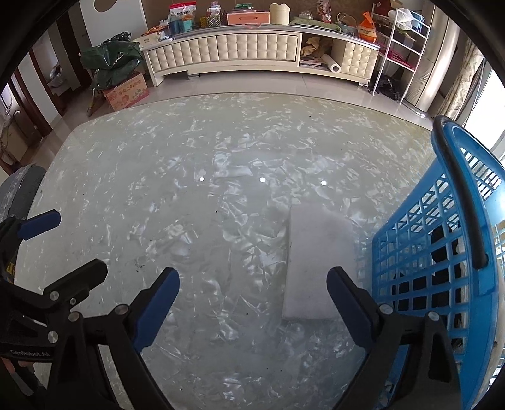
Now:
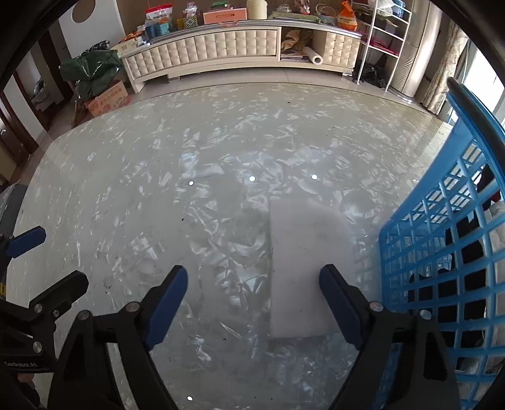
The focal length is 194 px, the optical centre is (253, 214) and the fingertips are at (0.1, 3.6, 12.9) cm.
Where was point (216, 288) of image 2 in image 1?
[243, 270]
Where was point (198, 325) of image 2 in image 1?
[224, 302]
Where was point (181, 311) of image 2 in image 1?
[210, 288]
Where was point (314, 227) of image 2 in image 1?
[325, 229]
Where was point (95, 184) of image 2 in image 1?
[128, 173]
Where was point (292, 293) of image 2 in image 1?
[304, 279]
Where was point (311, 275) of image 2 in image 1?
[320, 267]
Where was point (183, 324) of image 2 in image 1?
[211, 300]
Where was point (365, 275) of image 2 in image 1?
[364, 271]
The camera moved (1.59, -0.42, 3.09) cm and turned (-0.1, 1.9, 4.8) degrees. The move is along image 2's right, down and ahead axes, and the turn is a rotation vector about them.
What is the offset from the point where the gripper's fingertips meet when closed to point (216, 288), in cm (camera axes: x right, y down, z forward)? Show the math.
Same point in image 1: (243, 270)
Lens distortion: too large to triangulate
Depth ≈ 12.7 cm
Right of the camera ≈ -2.6 cm
Down from the camera ≈ 5.1 cm
Offset = (right, down, depth) - fingertips = (-2.6, 5.1, 12.7) - (0.1, 3.6, 12.9) = (-2.7, 1.5, -0.2) cm
Would closing now pinch that exact spot? maybe
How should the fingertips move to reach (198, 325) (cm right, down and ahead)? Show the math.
Same point in image 1: (224, 302)
Lens distortion: too large to triangulate
Depth ≈ 11.5 cm
Right of the camera ≈ -3.9 cm
Down from the camera ≈ 7.7 cm
Offset = (right, down, depth) - fingertips = (-3.9, 7.7, 11.5) - (0.1, 3.6, 12.9) = (-4.0, 4.1, -1.4) cm
Would closing now pinch that exact spot? no
